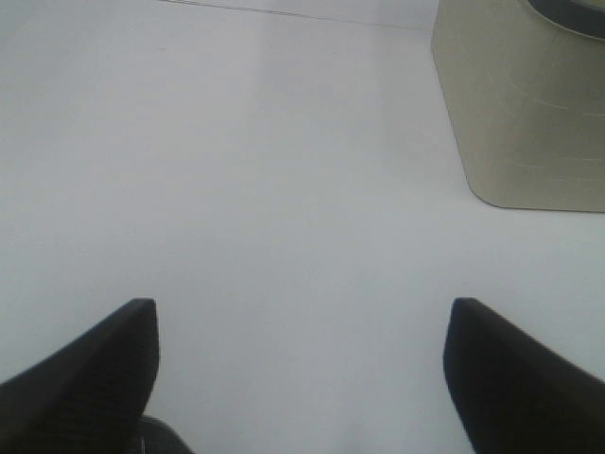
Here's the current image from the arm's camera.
Compute the norm of the vector from the spot at (x=164, y=419) to the spot at (x=361, y=326). Report lengths in mm.
Answer: 158 mm.
the spot at (x=504, y=52) vs the spot at (x=151, y=416), which is further away
Answer: The spot at (x=504, y=52).
Length of the straight line joining the spot at (x=151, y=416) and the spot at (x=504, y=52)? Report lengths in mm.
Answer: 380 mm.
When you look at this picture and think about how far things are from the camera, which would you say is nearer, the spot at (x=327, y=157) or the spot at (x=62, y=267)?
Answer: The spot at (x=62, y=267).
